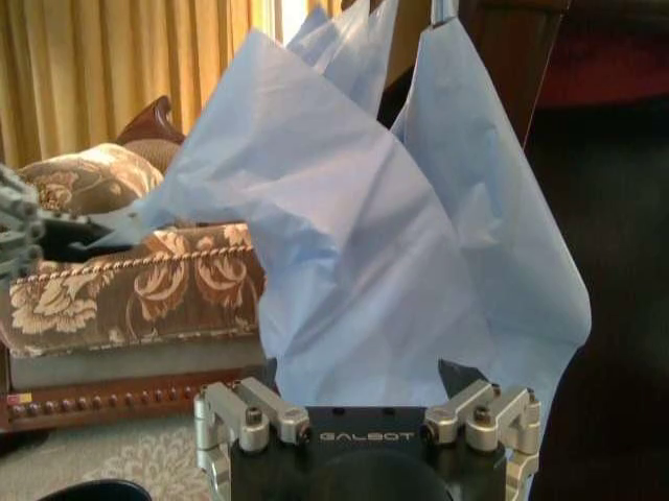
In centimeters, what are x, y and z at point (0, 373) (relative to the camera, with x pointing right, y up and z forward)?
(-88.9, -22.9, 89.2)

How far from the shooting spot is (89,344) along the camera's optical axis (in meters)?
0.849

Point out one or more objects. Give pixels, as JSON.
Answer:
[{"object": "garbage bag", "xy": [355, 239]}]

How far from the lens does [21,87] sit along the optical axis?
2.099 m

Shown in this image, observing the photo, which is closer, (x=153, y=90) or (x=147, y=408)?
(x=147, y=408)

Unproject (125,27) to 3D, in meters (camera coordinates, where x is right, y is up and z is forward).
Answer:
(-1.361, 1.105, 2.162)

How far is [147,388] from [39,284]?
32.7 cm

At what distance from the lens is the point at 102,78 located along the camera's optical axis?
2.201 meters

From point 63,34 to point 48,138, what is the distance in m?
0.491

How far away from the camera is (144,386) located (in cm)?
95.6

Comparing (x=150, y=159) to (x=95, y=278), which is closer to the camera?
(x=95, y=278)

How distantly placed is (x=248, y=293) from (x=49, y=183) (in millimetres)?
621

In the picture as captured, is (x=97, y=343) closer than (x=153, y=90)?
Yes

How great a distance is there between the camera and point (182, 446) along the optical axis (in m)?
0.971

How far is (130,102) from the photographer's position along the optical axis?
7.348ft

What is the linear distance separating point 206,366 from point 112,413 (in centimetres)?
26.8

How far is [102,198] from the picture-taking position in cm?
100.9

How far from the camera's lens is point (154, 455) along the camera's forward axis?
0.941 meters
